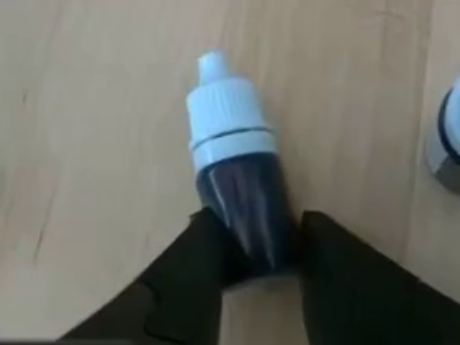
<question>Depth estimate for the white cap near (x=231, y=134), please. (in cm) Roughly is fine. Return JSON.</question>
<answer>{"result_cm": 10}</answer>
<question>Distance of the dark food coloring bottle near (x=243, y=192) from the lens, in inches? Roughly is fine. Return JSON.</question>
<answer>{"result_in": 4}</answer>
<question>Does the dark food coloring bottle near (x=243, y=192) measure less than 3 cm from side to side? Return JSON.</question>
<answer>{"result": true}</answer>
